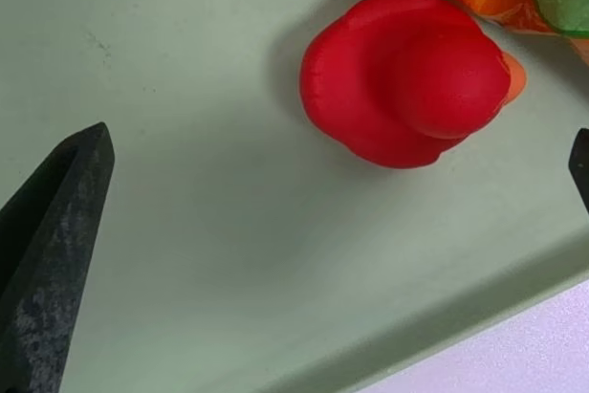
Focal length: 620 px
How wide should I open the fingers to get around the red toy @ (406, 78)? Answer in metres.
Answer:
0.044
